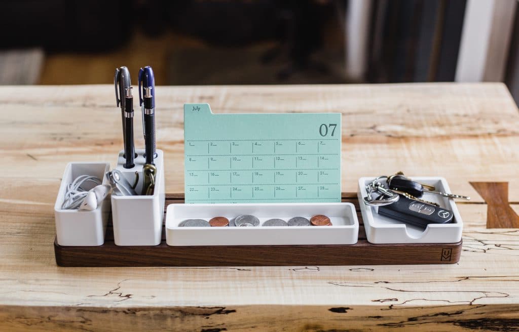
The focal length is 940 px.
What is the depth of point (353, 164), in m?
1.041
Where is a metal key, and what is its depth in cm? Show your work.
Pixel: (416, 188)
Endpoints: (388, 181), (469, 199)
Size in pixels = √((469 − 388)² + (199 − 181)²) = 83 px
Real size ≈ 8.0 cm
Distance from the camera = focal length × real size / size in pixels = 940 × 8.0 / 83 = 90.6 cm
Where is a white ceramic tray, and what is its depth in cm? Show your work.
Pixel: (262, 234)
Endpoints: (165, 226), (357, 223)
Size in pixels = √((357 − 165)² + (226 − 223)²) = 192 px
Real size ≈ 17.7 cm
Distance from the camera = focal length × real size / size in pixels = 940 × 17.7 / 192 = 86.7 cm
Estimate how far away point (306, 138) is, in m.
0.891
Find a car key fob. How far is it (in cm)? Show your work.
Pixel: (415, 213)
Endpoints: (378, 208), (452, 217)
Size in pixels = √((452 − 378)² + (217 − 208)²) = 75 px
Real size ≈ 7.0 cm
Distance from the camera = focal length × real size / size in pixels = 940 × 7.0 / 75 = 87.7 cm
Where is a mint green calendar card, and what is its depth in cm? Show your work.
Pixel: (261, 156)
Endpoints: (185, 153), (339, 159)
Size in pixels = √((339 − 185)² + (159 − 153)²) = 154 px
Real size ≈ 14.7 cm
Distance from the camera = focal length × real size / size in pixels = 940 × 14.7 / 154 = 89.7 cm
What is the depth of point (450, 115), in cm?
114.6
